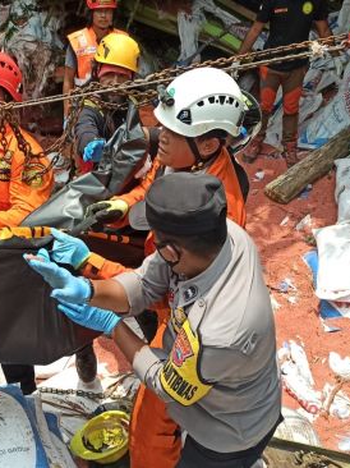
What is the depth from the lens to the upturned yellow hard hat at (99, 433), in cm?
294.3
